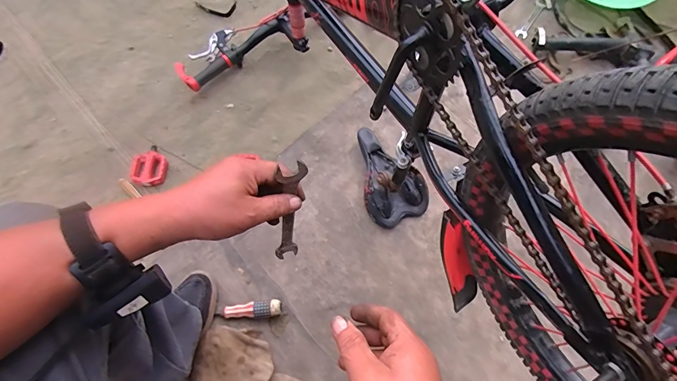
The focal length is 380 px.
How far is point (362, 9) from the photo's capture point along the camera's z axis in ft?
1.77

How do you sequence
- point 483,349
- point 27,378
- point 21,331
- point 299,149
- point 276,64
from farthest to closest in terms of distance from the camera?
1. point 276,64
2. point 299,149
3. point 483,349
4. point 27,378
5. point 21,331

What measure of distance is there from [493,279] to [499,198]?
190mm

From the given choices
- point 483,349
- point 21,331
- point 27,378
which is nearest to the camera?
point 21,331

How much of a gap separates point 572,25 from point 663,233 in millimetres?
815

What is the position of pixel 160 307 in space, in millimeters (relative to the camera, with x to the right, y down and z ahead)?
(-267, 175, 566)

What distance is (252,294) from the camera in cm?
77.1

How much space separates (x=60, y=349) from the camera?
34.5 centimetres

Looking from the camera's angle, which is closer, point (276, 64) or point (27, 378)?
point (27, 378)

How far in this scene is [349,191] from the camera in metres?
0.84

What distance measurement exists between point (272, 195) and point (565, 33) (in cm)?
92.5

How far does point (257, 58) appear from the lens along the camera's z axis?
0.95m

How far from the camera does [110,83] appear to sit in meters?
0.97

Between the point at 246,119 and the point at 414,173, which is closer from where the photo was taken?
the point at 414,173

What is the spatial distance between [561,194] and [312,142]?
60.7 centimetres

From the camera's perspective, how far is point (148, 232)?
0.33m

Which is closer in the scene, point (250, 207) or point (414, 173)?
point (250, 207)

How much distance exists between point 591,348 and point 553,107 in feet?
0.76

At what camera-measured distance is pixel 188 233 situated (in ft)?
1.14

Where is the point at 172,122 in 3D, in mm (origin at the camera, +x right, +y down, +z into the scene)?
(-401, -164, 910)

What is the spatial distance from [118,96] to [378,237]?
73.4 centimetres

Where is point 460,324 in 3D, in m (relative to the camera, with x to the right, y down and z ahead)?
(0.247, 0.270, 0.759)

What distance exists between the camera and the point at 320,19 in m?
0.69
